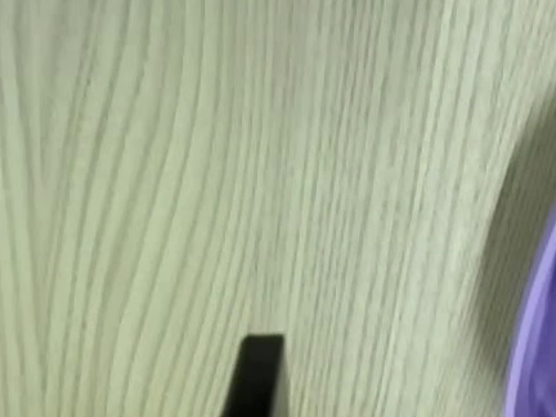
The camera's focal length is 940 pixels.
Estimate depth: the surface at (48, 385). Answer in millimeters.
In camera coordinates, the surface at (48, 385) has a depth of 351 mm.

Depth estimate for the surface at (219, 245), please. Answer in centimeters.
Measured from the camera, the surface at (219, 245) is 32.3 cm away.

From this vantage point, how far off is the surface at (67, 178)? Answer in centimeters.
The surface at (67, 178) lies at roughly 31.3 cm from the camera.

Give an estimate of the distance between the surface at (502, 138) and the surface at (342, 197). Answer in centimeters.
The straight-line distance between the surface at (502, 138) and the surface at (342, 197) is 5.6 cm.

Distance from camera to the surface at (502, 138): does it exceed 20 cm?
yes

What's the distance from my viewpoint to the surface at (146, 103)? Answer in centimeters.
The surface at (146, 103) sits 30.1 cm from the camera.

